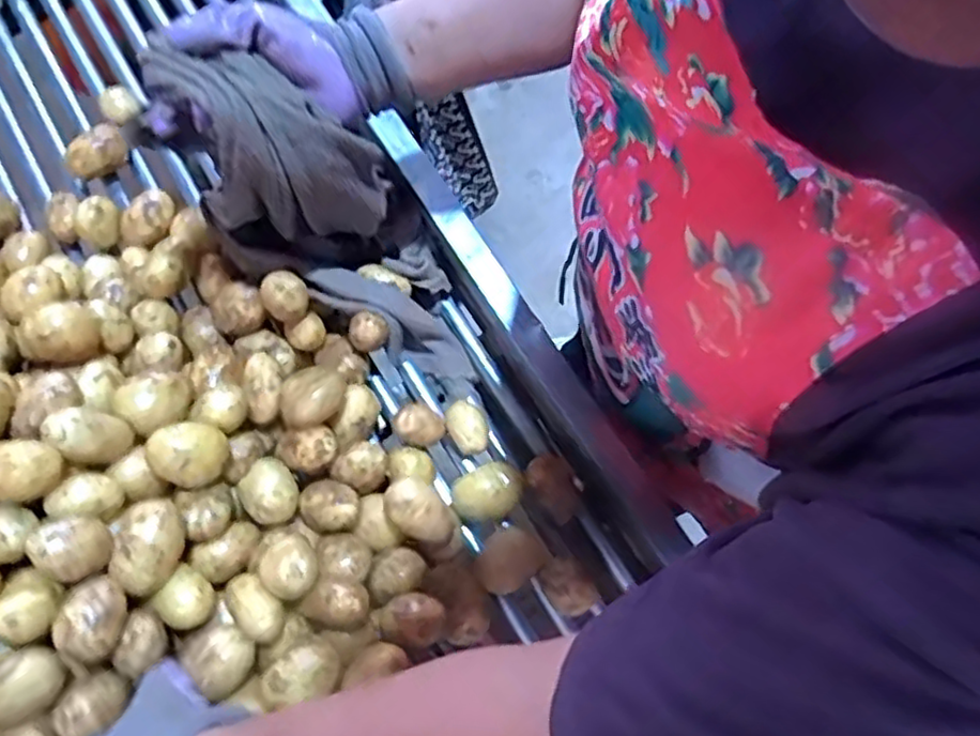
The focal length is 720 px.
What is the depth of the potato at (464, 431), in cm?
56.9
